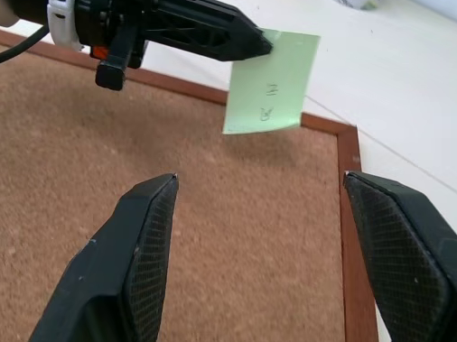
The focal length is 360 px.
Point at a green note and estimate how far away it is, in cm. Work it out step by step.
Location: (270, 80)
Edges: (264, 131), (278, 31)
Size in the image = √((278 − 264)² + (131 − 31)²) = 101 px
Actual size ≈ 6.9 cm
Distance = focal length × actual size / size in the image = 360 × 6.9 / 101 = 24.6 cm
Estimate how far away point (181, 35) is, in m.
0.20
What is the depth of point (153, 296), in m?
0.07
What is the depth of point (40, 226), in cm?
19.0
